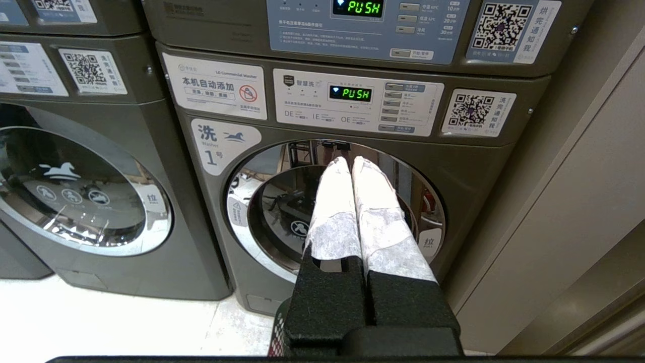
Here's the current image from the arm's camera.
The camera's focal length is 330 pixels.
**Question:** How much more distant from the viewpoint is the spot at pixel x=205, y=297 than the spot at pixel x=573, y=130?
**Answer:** 68.0 cm

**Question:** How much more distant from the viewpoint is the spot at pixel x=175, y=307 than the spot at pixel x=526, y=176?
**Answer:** 58.3 cm

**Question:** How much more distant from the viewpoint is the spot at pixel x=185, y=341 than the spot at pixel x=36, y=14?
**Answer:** 59.9 cm

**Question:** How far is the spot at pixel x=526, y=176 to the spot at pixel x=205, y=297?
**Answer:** 111.4 cm

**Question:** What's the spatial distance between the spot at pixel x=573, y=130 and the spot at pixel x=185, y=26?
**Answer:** 65.8 cm

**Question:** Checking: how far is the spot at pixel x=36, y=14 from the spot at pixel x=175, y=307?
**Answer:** 102.2 cm

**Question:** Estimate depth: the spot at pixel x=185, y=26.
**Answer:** 51.9 cm

